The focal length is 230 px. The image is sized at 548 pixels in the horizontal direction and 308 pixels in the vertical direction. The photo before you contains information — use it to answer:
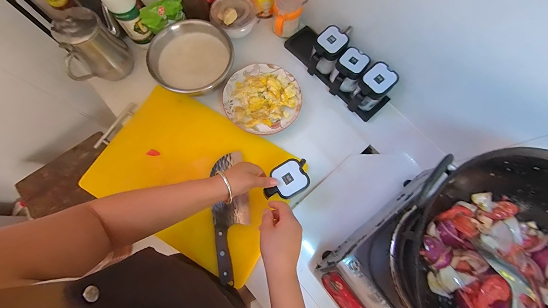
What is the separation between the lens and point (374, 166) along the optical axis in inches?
23.37

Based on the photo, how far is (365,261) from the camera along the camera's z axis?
17.12 inches

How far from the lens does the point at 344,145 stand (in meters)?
0.617

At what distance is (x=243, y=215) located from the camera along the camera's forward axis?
548mm

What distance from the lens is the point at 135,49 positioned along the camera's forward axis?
74.7cm

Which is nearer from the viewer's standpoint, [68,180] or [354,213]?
[354,213]

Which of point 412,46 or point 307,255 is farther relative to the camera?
point 412,46

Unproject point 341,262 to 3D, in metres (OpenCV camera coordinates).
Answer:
(0.127, 0.203, 0.434)

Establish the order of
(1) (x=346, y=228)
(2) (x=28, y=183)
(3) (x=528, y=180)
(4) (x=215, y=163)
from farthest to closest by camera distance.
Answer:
(2) (x=28, y=183) → (4) (x=215, y=163) → (1) (x=346, y=228) → (3) (x=528, y=180)

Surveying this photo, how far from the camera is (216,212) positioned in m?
0.542

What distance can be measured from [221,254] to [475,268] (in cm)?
47.2

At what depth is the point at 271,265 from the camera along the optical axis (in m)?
0.348

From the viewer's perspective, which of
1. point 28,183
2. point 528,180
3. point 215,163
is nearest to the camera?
point 528,180

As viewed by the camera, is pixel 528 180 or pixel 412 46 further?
pixel 412 46

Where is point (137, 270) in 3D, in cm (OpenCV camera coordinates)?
(-14.9, 12.7, 25.2)

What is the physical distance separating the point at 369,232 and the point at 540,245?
10.49 inches

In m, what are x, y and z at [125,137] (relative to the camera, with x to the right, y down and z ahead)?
(-0.385, -0.042, 0.597)

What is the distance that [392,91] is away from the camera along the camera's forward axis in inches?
25.23

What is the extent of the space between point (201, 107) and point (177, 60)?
0.469ft

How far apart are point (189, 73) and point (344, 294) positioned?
2.069 ft

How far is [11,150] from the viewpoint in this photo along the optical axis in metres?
0.900

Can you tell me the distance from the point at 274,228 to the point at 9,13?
3.039 feet

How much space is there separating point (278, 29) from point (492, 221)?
64.4cm
